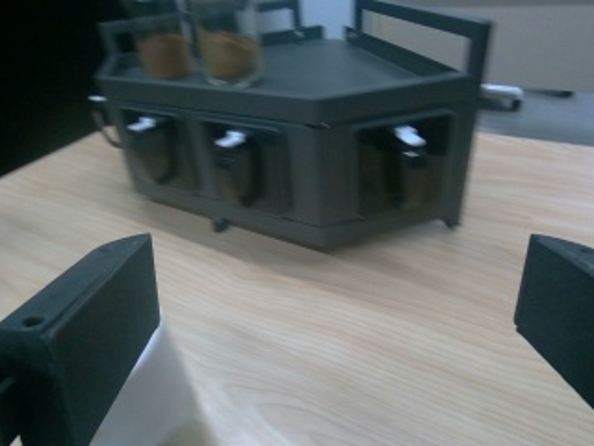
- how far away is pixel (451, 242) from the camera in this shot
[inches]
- 14.9 inches
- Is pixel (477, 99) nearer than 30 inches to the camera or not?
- Yep
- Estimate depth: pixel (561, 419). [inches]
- 9.3 inches
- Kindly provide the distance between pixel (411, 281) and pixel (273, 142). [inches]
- 6.4 inches
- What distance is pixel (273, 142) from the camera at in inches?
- 12.8 inches
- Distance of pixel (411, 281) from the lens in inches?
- 13.5 inches
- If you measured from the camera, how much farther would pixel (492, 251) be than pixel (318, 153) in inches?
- 2.0 inches
